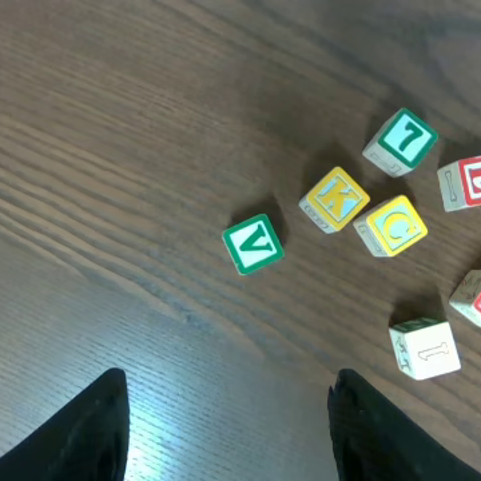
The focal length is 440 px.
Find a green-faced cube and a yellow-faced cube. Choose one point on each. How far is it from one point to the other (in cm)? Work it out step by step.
Green-faced cube: at (251, 239), depth ≈ 26.9 cm
Yellow-faced cube: at (334, 201), depth ≈ 27.1 cm
Offset in the image plane ≈ 5.7 cm
Depth offset = 27.1 - 26.9 = 0.2 cm
Distance = sqrt(offset in the image plane^2 + depth offset^2) = sqrt(5.7^2 + 0.2^2) = 5.7 cm
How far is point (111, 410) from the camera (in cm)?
8.1
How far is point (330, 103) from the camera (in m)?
0.306
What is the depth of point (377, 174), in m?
0.303
